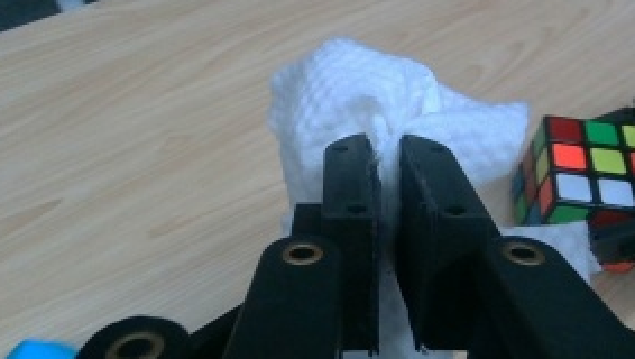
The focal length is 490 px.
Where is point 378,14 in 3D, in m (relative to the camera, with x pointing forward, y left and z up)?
(0.401, -0.051, 0.138)

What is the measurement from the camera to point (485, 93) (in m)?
0.340

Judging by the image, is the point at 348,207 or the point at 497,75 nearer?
the point at 348,207

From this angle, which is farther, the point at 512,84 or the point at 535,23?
the point at 535,23

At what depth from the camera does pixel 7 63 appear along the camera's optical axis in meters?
0.371

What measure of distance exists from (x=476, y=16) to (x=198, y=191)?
0.886 ft

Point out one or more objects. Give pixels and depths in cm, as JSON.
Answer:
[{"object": "crumpled white tissue", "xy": [391, 104], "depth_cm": 11.6}]

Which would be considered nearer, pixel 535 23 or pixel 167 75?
pixel 167 75

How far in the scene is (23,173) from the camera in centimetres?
30.5

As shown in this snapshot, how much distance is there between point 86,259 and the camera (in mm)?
268

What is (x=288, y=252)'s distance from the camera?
0.073 m

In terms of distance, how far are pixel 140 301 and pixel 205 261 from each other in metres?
0.037

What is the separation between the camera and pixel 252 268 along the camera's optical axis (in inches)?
10.32

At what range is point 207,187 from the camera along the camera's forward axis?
0.295 m

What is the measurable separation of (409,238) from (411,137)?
26 millimetres

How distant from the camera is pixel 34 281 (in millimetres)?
261

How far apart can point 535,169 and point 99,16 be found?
359 millimetres

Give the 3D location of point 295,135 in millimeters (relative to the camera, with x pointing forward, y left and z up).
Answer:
(120, 5, 11)
